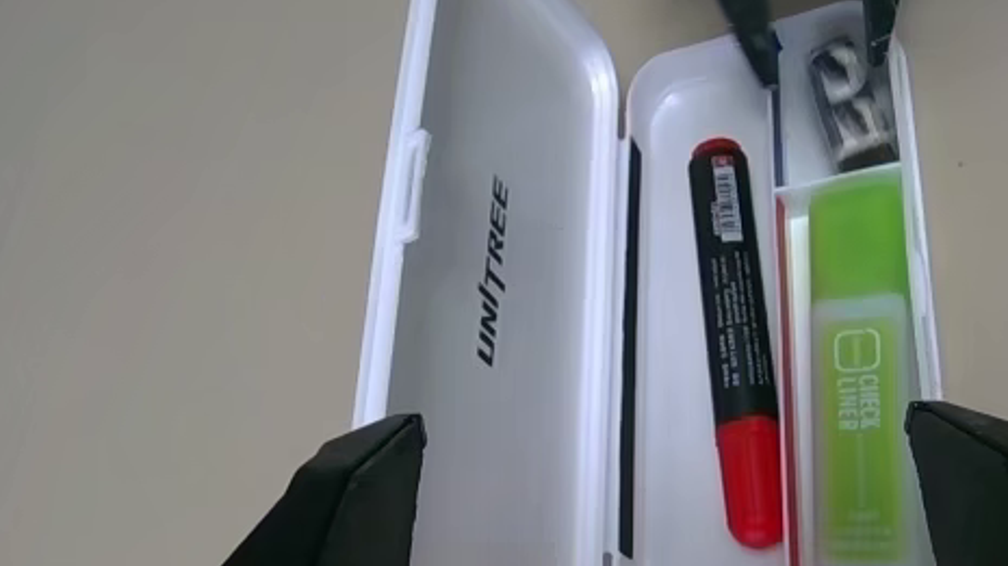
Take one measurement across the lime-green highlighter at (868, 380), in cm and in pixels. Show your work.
True span: about 2.6 cm
Endpoints: (814, 382), (914, 380)
Apparent span = sqrt((914 - 814)^2 + (382 - 380)^2) = 100 px
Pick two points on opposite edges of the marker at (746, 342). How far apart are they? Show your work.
True span: about 1.7 cm
Endpoints: (708, 346), (768, 340)
Apparent span = sqrt((768 - 708)^2 + (346 - 340)^2) = 60 px
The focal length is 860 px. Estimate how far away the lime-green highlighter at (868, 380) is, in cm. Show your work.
Depth = focal length * true span / apparent span = 860 * 2.6 / 100 = 22.4 cm
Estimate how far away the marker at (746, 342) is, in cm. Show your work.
Depth = focal length * true span / apparent span = 860 * 1.7 / 60 = 24.4 cm
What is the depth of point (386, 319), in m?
0.18
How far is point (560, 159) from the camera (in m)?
0.26
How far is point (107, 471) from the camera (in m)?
0.35
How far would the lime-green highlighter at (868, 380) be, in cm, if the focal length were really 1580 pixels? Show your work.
Depth = focal length * true span / apparent span = 1580 * 2.6 / 100 = 41.1 cm
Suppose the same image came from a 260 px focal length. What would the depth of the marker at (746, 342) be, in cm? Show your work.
Depth = focal length * true span / apparent span = 260 * 1.7 / 60 = 7.4 cm
